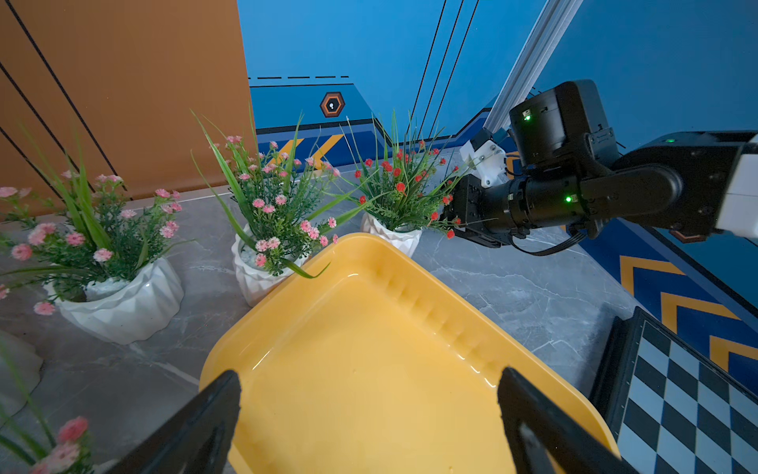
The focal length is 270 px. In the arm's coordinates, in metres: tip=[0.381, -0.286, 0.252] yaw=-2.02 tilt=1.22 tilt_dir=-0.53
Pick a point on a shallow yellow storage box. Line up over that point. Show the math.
Shallow yellow storage box: pixel (367, 359)
Where the gripper would land: (322, 452)
Offset right in the picture ≈ 0.044 m
Offset up in the picture ≈ 0.084 m
Picture right, in the arm's axes = (cos(yaw), sin(yaw)) = (cos(-2.02), sin(-2.02)) = (-0.434, -0.901)
Picture up, in the arm's axes = (-sin(yaw), cos(yaw)) = (0.901, -0.434)
Move = offset right × picture right + offset up × picture up = 0.044 × (-0.434, -0.901) + 0.084 × (0.901, -0.434) = (0.057, -0.076) m
Target = tip + move = (0.381, -0.286) + (0.057, -0.076) = (0.438, -0.362) m
Length of the move = √(0.057² + (-0.076)²) = 0.095 m
Already lined up (within 0.02 m)? 0.095 ≥ 0.02, so no
